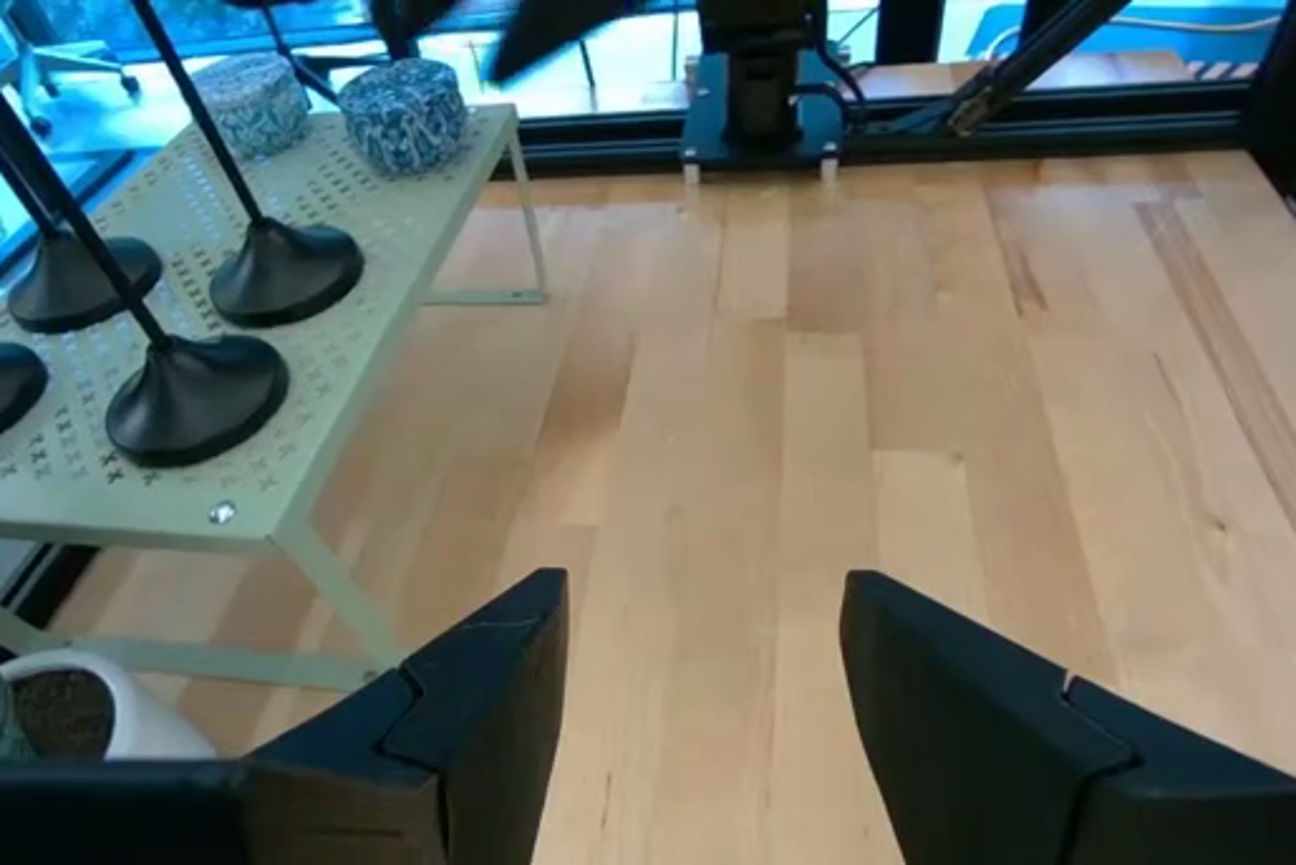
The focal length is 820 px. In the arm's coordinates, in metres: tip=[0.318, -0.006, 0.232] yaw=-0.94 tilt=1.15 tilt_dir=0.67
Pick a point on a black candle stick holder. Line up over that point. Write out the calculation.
Black candle stick holder: pixel (293, 268)
Going straight down, the gripper lands: below the image
Gap right in the image ≈ -0.165 m
Gap up in the image ≈ 0.248 m
Image right, in the arm's axes = (cos(yaw), sin(yaw)) = (cos(-0.94), sin(-0.94)) = (0.590, -0.808)
Image up, in the arm's axes = (-sin(yaw), cos(yaw)) = (0.808, 0.590)
Move = gap right * image right + gap up * image up = -0.165 * (0.590, -0.808) + 0.248 * (0.808, 0.590) = (0.103, 0.280) m
Goal = tip + move = (0.318, -0.006) + (0.103, 0.280) = (0.421, 0.274) m
Length of the move = sqrt(0.103^2 + 0.280^2) = 0.298 m
Lined up to begin with (within 0.02 m)? 0.298 >= 0.02, so no
